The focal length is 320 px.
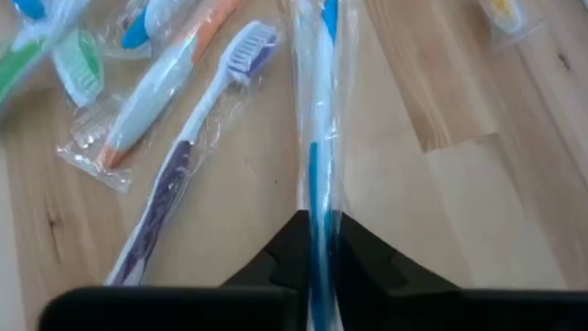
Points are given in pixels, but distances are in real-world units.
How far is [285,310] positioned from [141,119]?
0.116m

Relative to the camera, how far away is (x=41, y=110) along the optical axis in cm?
13.0

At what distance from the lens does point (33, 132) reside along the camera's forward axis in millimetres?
128

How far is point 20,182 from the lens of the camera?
123mm

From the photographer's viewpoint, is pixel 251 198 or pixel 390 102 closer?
pixel 251 198

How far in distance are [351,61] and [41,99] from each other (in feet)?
0.460

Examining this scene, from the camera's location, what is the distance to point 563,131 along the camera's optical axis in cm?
16.6

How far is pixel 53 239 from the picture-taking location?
0.120 metres

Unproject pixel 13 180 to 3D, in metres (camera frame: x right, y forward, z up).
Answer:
(-0.112, 0.123, -0.006)

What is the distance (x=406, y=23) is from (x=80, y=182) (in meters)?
0.173

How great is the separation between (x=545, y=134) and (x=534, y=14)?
0.241 feet

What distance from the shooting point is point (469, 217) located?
0.146 m

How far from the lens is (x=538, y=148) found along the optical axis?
16.1 centimetres

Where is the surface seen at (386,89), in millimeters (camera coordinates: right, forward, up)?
(46, 157, 37)

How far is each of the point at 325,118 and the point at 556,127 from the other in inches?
4.99

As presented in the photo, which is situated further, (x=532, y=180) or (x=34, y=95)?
(x=532, y=180)

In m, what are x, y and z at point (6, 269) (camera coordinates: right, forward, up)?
(-0.108, 0.115, -0.039)

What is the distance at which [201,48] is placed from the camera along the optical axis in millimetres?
143

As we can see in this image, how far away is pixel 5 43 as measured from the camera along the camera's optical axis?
0.444 ft

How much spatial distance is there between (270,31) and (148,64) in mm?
56
